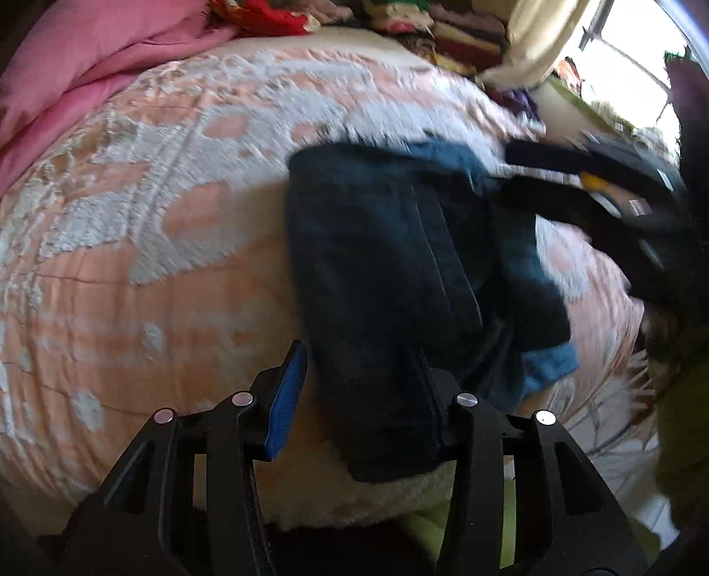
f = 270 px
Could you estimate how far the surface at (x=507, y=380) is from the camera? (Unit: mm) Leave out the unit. 110
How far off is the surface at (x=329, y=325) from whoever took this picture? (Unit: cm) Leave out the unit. 12.0
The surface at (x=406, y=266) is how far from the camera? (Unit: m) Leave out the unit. 0.124
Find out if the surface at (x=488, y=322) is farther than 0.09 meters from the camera Yes.
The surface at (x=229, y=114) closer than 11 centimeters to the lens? No.
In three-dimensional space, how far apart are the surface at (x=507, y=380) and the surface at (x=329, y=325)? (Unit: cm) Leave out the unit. 9.0
